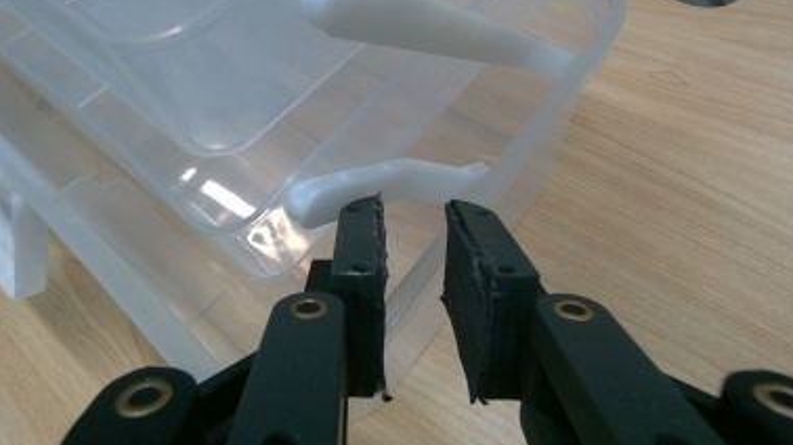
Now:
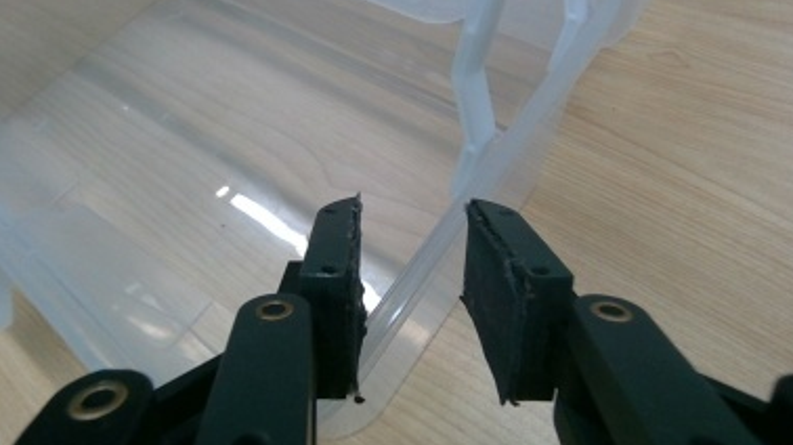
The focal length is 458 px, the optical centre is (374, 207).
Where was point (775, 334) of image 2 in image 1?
[774, 328]
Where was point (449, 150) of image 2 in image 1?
[463, 154]
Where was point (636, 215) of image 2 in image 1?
[641, 217]
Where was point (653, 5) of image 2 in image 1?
[651, 28]
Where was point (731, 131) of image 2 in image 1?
[727, 142]
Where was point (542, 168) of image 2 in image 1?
[551, 173]
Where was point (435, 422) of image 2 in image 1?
[452, 408]
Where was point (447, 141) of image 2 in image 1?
[461, 146]
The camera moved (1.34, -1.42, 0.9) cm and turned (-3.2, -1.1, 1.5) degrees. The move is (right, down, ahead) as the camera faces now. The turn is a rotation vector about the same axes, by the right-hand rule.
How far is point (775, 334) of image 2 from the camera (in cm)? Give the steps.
Match in image 1: (774, 328)
Lens distortion: small
Corrected for the turn = (774, 328) rotated by (3.2, 1.1, -1.5) degrees = (787, 292)
Disparity in y = 292 - 334 = -42 px
Pixels from centre = 292 - 207 = 85 px
Depth = (focal length * move down - pixels from centre * move ahead) / disparity = (458 * (-1.42) - 85 * 0.9) / (-42) = (-650.36 - 76.5) / (-42) = -726.86 / (-42) = 17.3 cm
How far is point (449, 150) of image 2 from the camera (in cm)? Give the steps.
Match in image 1: (463, 154)
Lens distortion: small
Corrected for the turn = (463, 154) rotated by (3.2, 1.1, -1.5) degrees = (471, 125)
Disparity in y = 125 - 150 = -25 px
Pixels from centre = 125 - 207 = -82 px
Depth = (focal length * move down - pixels from centre * move ahead) / disparity = (458 * (-1.42) - (-82) * 0.9) / (-25) = (-650.36 - (-73.8)) / (-25) = -576.56 / (-25) = 23.1 cm
